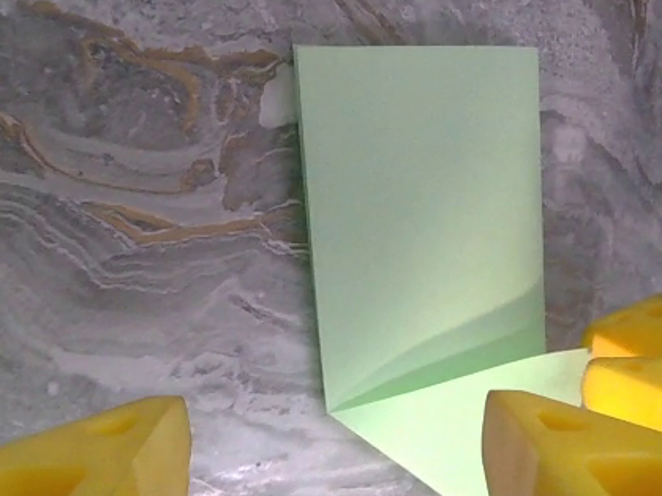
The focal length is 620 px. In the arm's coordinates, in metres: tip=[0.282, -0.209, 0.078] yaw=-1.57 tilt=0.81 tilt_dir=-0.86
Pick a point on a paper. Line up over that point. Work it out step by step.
Paper: at (419, 136)
Where the gripper would land: (159, 354)
Error right in the picture ≈ 0.080 m
Error up in the picture ≈ 0.056 m
Picture right, in the arm's axes = (cos(yaw), sin(yaw)) = (cos(-1.57), sin(-1.57)) = (0.001, -1.000)
Picture up, in the arm's axes = (-sin(yaw), cos(yaw)) = (1.000, 0.001)
Move = error right × picture right + error up × picture up = 0.080 × (0.001, -1.000) + 0.056 × (1.000, 0.001) = (0.056, -0.080) m
Target = tip + move = (0.282, -0.209) + (0.056, -0.080) = (0.338, -0.289) m
Length of the move = √(0.056² + (-0.080)²) = 0.098 m
Lined up before the move (within 0.02 m)? 0.098 ≥ 0.02, so no
